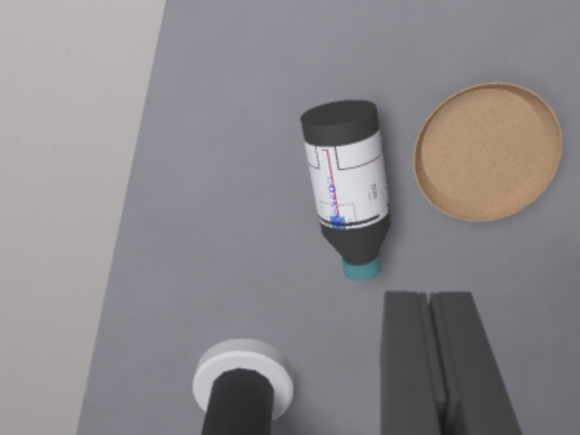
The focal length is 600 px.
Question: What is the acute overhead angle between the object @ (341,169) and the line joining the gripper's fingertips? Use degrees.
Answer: 81 degrees

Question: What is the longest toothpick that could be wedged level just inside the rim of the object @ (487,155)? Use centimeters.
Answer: 10.5 cm

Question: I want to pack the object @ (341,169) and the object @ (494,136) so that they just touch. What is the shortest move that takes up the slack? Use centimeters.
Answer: 2.2 cm

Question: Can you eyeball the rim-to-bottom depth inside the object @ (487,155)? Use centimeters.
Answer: 1.5 cm

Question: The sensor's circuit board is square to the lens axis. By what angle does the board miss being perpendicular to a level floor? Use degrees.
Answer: 63 degrees

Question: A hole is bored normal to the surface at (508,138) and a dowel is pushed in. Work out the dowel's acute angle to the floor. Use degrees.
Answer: 90 degrees

